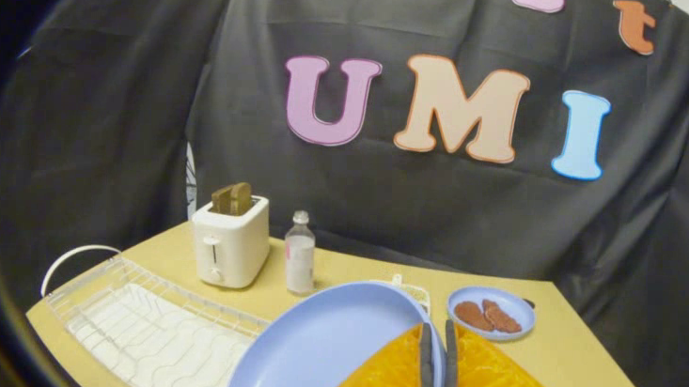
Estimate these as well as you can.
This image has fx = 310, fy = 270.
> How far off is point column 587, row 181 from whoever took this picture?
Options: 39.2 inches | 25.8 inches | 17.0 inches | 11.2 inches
25.8 inches
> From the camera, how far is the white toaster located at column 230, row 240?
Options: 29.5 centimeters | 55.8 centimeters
55.8 centimeters
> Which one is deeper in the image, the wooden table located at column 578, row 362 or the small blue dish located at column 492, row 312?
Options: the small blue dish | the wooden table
the small blue dish
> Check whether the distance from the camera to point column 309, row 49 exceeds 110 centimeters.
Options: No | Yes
No
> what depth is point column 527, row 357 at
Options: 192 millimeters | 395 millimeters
395 millimeters
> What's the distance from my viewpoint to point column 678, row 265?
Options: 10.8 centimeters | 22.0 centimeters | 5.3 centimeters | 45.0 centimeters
45.0 centimeters
